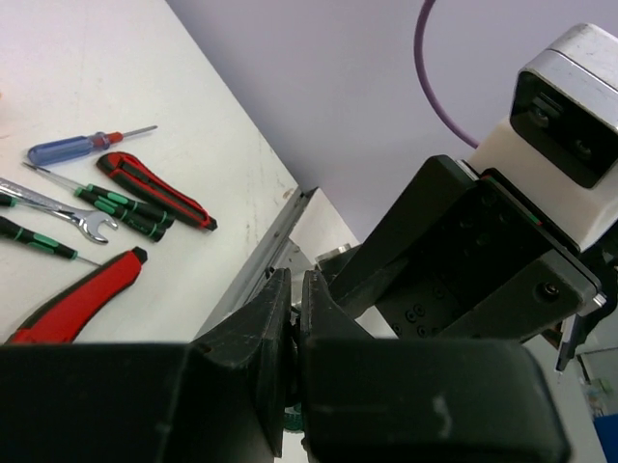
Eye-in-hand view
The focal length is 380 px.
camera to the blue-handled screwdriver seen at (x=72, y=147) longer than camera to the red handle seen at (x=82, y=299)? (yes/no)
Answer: Yes
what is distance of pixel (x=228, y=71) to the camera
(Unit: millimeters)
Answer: Roughly 701 mm.
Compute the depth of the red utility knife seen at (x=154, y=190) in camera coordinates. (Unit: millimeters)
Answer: It's about 441 mm away.
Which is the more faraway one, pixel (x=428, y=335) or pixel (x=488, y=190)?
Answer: Farther: pixel (x=428, y=335)
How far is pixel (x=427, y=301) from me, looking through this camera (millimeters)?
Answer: Around 188 mm.
